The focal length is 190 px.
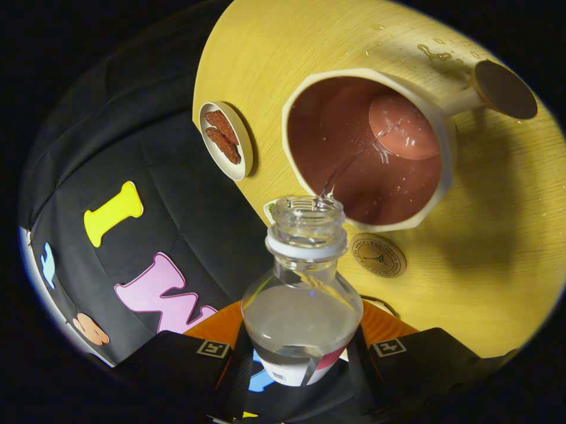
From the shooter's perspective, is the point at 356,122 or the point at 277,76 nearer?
the point at 356,122

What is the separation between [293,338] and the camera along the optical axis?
0.240 feet

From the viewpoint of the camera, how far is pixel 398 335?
67 millimetres

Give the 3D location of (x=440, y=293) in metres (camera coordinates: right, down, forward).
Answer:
(0.221, 0.133, 0.181)

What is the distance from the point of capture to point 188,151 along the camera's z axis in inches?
26.85

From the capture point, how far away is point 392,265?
0.234 metres

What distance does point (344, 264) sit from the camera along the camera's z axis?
0.334 meters

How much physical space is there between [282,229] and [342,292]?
0.049 metres

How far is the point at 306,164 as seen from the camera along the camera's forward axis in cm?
11.3

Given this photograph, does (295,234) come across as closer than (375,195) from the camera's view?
Yes

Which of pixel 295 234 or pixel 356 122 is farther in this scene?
pixel 356 122

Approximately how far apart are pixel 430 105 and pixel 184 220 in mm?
684

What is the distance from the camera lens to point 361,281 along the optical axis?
1.079 feet

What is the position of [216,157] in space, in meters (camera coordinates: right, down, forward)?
(-0.177, -0.163, 0.466)

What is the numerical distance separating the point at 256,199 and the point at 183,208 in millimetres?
307

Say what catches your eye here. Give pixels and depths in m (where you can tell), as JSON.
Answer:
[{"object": "cup", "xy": [446, 147], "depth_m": 0.042}, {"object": "round coaster", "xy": [378, 254], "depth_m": 0.246}, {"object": "clear plastic bottle", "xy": [301, 306]}]

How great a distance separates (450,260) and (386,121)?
186 mm

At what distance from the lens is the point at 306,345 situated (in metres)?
0.071
